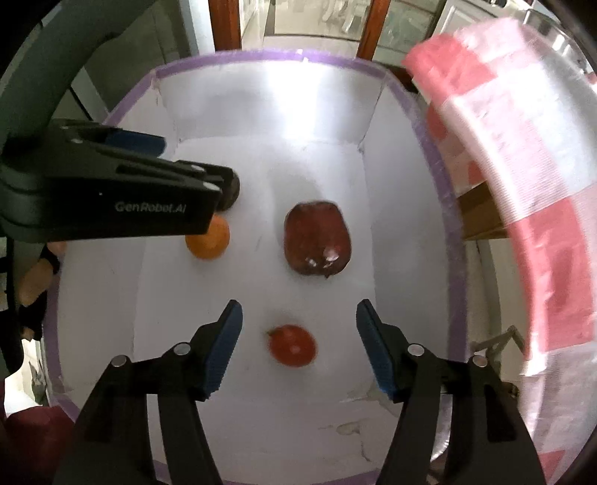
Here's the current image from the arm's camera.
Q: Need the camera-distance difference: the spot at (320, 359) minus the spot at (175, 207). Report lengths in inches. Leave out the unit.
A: 4.4
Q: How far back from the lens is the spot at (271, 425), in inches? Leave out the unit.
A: 6.2
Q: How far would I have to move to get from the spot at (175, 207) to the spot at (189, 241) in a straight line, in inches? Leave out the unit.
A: 4.8
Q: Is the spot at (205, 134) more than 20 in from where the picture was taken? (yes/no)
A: No.
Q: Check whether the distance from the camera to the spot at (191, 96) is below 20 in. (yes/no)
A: Yes.
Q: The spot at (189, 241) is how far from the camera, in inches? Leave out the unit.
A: 7.2
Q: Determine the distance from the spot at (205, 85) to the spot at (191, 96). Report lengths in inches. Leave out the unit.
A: 0.8
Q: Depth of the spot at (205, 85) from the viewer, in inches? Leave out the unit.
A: 7.1
